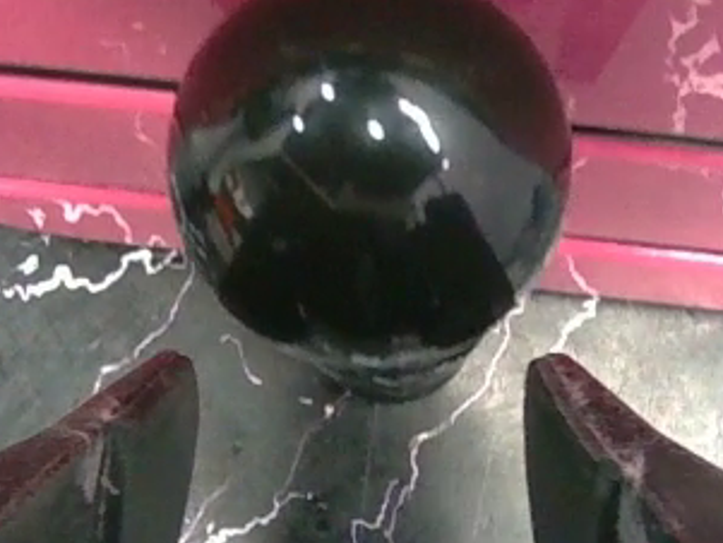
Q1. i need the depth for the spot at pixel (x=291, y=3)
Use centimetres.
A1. 7.9 cm.

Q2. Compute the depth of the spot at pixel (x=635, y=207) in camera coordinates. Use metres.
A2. 0.136 m.

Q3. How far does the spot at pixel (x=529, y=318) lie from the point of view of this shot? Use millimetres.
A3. 229 mm.

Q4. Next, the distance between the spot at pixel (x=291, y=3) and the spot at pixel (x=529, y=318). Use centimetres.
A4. 15.9 cm.

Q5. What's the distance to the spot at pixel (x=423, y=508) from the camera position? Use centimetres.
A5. 22.5 cm.

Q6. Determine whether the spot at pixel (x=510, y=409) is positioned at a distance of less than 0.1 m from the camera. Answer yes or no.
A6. No.

